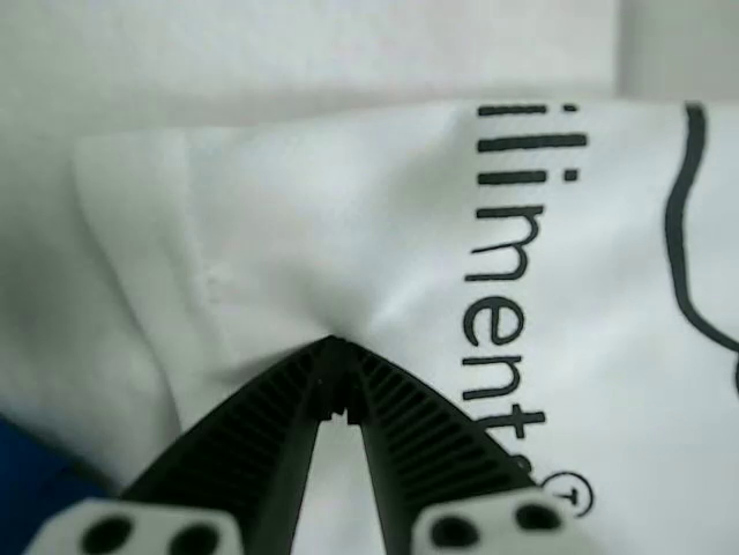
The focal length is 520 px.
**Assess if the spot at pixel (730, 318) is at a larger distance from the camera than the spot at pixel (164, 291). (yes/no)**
yes

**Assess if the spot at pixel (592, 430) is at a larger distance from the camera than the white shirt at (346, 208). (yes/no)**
yes

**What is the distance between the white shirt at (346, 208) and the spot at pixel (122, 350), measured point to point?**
The 3D distance between the white shirt at (346, 208) and the spot at pixel (122, 350) comes to 6.8 centimetres.

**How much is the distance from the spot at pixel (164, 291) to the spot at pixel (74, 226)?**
The spot at pixel (164, 291) and the spot at pixel (74, 226) sit about 2.7 centimetres from each other.

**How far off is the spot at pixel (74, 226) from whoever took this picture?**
Measured from the camera, the spot at pixel (74, 226) is 12.6 centimetres away.

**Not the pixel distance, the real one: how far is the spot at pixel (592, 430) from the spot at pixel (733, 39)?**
The distance of the spot at pixel (592, 430) from the spot at pixel (733, 39) is about 11.6 centimetres.

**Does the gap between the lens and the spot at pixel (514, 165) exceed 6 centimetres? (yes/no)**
yes

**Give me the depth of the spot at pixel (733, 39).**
The spot at pixel (733, 39) is at a depth of 13.7 centimetres.

